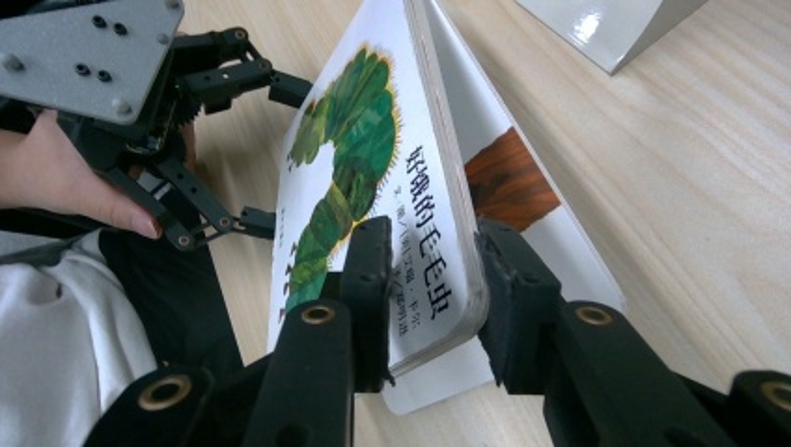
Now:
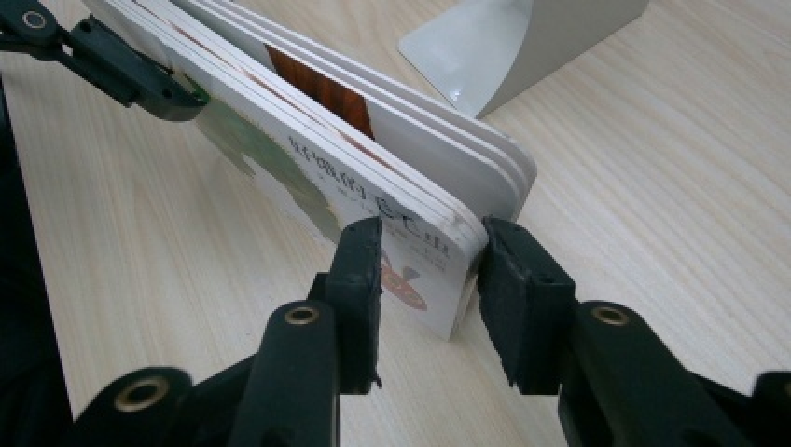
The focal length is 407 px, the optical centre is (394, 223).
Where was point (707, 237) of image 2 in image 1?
out of view
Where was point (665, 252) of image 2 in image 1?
out of view
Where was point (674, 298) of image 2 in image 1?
out of view
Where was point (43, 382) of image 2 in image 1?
[226, 352]
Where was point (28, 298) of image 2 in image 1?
[207, 283]
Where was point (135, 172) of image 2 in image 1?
[270, 170]
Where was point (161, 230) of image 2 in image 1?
hidden
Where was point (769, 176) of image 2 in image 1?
out of view
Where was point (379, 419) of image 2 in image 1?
[518, 415]
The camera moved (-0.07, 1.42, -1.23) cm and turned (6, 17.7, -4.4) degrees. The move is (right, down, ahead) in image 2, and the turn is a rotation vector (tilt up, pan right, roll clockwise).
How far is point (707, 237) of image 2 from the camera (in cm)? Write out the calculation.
Same point in image 1: out of view, so can't triangulate
Depth ≈ 20.1 cm
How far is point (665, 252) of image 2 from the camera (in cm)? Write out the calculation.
Same point in image 1: out of view, so can't triangulate
Depth ≈ 20.1 cm
